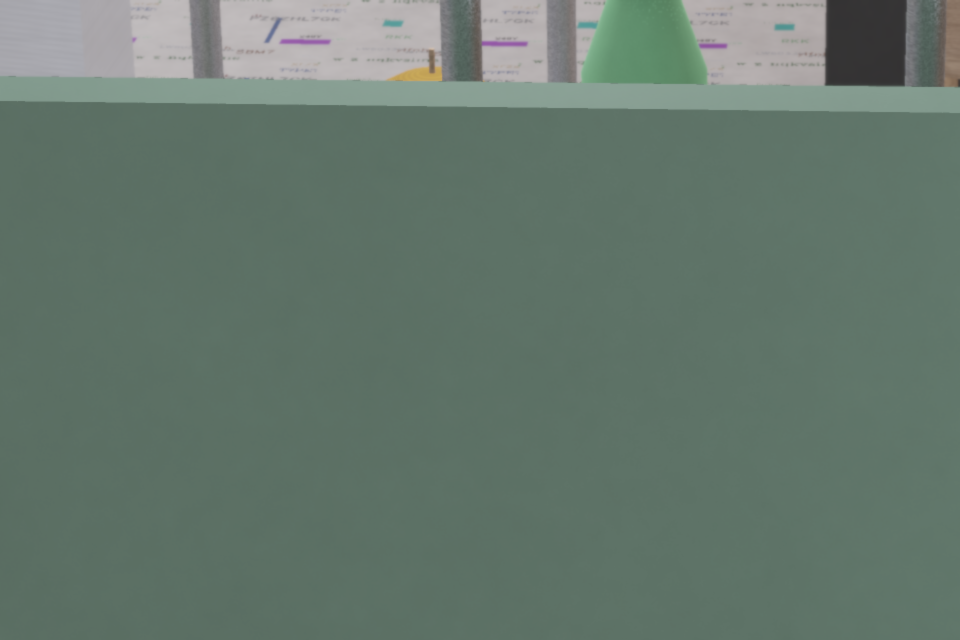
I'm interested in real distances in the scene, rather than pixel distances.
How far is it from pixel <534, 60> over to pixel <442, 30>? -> ~3.68 metres
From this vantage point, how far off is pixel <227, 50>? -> ~4.84 metres
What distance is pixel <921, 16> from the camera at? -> ~1.14 metres
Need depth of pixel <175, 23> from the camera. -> ~4.96 metres
